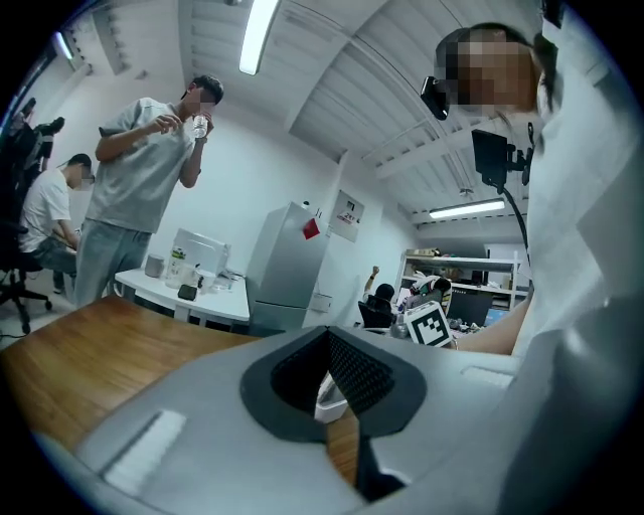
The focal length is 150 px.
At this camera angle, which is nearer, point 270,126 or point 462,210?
point 270,126

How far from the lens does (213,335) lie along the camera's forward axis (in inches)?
15.79

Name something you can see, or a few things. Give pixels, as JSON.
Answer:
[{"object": "white holder", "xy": [328, 399]}]

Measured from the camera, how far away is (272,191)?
169.8 cm

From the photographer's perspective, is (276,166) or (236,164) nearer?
(236,164)

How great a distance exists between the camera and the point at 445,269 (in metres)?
2.446

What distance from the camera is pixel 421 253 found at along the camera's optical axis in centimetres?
265.5

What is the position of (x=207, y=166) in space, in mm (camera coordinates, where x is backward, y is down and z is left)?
(-1321, -992, 1305)

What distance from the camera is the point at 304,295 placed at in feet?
4.444

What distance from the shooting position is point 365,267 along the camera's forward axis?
7.259 feet

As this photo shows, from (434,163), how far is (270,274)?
2.559 m

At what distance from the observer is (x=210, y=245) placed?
2.506 ft

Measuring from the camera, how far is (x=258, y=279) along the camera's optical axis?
1166 millimetres

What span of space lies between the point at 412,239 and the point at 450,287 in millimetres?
2592

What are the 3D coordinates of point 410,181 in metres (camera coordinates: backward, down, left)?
(-2.290, -1.271, -1.501)

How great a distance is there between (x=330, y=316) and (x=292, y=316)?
779mm

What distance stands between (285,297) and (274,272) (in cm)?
24.7
